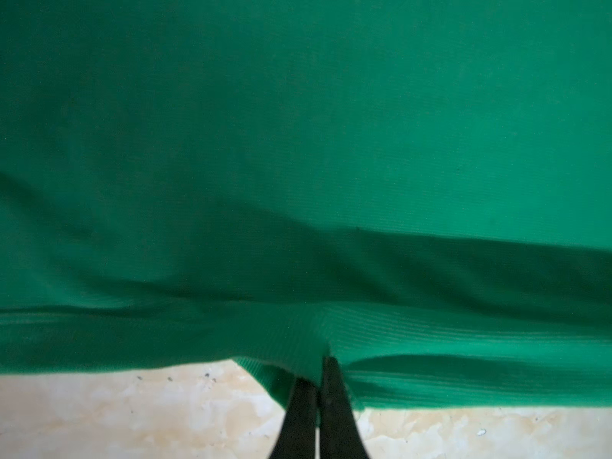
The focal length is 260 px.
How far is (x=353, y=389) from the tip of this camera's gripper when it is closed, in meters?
0.060

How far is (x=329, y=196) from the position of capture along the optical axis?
0.128 m

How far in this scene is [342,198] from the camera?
0.129 m

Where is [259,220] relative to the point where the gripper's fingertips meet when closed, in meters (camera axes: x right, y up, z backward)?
(-0.026, 0.054, -0.036)

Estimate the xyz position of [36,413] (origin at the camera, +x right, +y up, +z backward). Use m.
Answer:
(-0.145, -0.093, -0.146)

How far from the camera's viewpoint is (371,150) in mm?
125

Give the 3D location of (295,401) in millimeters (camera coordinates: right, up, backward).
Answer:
(-3, -45, -72)

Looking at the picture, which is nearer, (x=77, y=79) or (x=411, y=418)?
(x=77, y=79)

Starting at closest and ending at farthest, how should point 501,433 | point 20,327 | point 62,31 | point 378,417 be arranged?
point 62,31 → point 20,327 → point 378,417 → point 501,433

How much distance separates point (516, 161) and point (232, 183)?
148mm

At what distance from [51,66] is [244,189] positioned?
0.289 feet

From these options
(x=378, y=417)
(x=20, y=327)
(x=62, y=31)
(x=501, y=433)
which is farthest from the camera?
(x=501, y=433)

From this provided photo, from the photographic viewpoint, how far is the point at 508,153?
0.428ft

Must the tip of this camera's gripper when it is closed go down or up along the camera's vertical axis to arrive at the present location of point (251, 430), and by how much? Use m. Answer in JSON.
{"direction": "down", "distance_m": 0.070}

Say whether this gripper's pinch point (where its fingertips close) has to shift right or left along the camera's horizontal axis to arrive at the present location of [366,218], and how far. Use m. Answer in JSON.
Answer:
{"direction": "right", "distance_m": 0.028}

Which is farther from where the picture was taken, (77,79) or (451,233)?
(451,233)

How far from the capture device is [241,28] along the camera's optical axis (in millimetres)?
112

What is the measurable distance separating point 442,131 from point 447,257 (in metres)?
0.063

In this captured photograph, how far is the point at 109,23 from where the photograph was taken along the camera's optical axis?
0.353ft

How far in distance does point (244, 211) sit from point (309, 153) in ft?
0.136

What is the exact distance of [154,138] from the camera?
119 mm

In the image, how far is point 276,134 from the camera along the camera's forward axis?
12.2cm

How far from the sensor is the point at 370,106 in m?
0.121

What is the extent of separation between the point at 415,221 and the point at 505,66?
0.270 feet

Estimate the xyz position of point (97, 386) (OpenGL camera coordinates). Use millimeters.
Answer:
(-114, -80, -147)

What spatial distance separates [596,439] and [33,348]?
0.413 metres

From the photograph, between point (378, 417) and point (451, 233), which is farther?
point (378, 417)
